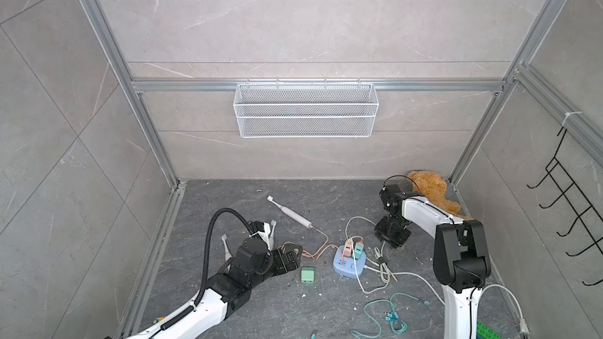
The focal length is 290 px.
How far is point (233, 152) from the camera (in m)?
1.164
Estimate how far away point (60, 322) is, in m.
0.696
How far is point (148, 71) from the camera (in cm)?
91.4
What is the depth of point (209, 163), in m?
1.198
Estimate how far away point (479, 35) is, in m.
0.845
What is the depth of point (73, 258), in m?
0.730
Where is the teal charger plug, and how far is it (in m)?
(359, 247), 0.936 m
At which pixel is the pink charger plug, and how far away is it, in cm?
(348, 248), 93.6 cm
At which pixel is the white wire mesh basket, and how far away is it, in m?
(323, 114), 0.900 m
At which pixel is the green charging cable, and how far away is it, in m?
(414, 296), 0.913 m
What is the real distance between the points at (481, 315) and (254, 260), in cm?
71.9
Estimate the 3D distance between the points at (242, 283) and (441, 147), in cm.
93.0
